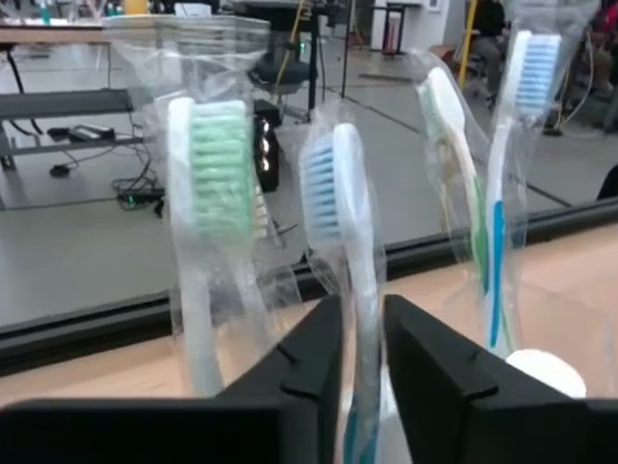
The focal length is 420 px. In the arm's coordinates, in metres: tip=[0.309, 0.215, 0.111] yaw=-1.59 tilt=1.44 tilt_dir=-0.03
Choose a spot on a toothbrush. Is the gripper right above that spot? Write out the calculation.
Toothbrush: at (334, 174)
Spot straight below the gripper: (359, 308)
Error right in the picture ≈ -0.010 m
Error up in the picture ≈ 0.008 m
Picture right, in the arm's axes = (cos(yaw), sin(yaw)) = (cos(-1.59), sin(-1.59)) = (-0.019, -1.000)
Picture up, in the arm's axes = (-sin(yaw), cos(yaw)) = (1.000, -0.019)
Move = error right * picture right + error up * picture up = -0.010 * (-0.019, -1.000) + 0.008 * (1.000, -0.019) = (0.008, 0.010) m
Goal = tip + move = (0.309, 0.215) + (0.008, 0.010) = (0.317, 0.225) m
Distance to move = sqrt(0.008^2 + 0.010^2) = 0.013 m
Lined up (within 0.02 m)? 0.013 < 0.02, so yes
